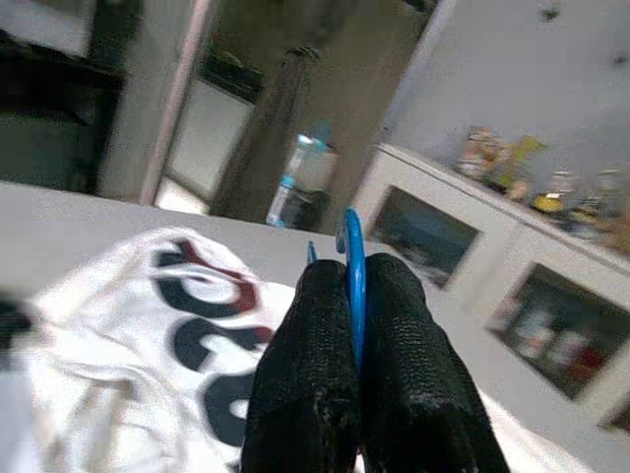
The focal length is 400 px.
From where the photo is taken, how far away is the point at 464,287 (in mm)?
950

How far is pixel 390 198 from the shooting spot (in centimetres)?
100.4

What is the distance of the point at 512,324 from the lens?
998 mm

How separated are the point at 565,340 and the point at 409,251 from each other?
0.432 m

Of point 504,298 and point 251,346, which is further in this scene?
point 504,298

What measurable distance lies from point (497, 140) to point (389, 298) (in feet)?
4.231

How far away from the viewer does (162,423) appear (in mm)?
254

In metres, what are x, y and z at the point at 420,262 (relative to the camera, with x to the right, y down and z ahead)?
(0.271, 0.080, 1.015)

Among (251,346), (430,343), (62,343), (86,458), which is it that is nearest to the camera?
(430,343)

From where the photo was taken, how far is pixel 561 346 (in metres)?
0.966

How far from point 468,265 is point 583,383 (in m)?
0.367

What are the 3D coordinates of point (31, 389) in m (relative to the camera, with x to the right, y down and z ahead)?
(-0.176, 0.098, 0.243)

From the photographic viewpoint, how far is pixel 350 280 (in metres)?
0.080

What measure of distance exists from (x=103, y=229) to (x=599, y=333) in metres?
1.031

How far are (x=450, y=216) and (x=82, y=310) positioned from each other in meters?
0.823

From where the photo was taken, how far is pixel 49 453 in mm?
215

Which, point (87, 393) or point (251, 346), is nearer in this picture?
point (87, 393)

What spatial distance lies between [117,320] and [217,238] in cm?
23.4

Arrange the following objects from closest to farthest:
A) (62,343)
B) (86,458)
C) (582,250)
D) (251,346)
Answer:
(86,458) < (62,343) < (251,346) < (582,250)

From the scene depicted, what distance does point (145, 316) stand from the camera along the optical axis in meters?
0.336

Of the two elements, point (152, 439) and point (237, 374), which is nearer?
point (152, 439)

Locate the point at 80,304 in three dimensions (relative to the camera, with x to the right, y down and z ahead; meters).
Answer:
(-0.192, 0.059, 0.320)

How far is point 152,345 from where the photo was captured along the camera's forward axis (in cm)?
31.0
